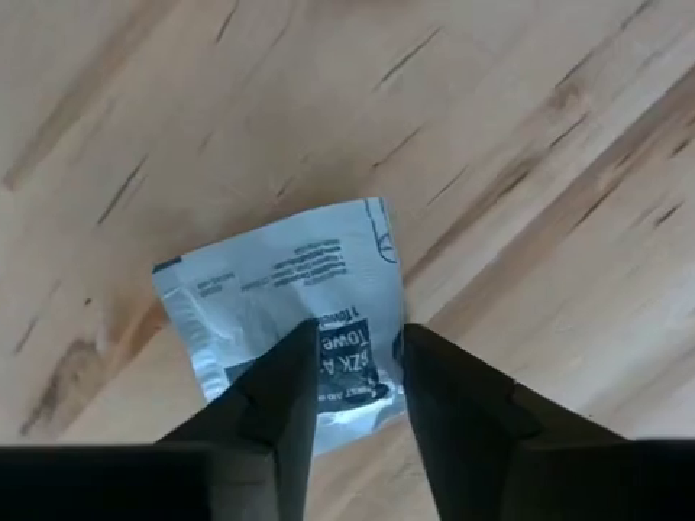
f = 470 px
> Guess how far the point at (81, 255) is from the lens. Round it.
The depth of the point at (81, 255) is 0.09 m.
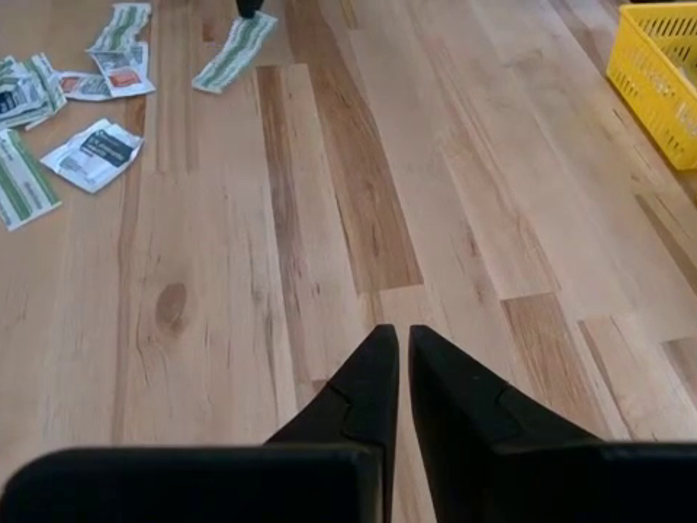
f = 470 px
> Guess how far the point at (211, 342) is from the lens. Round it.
The depth of the point at (211, 342) is 0.27 m.
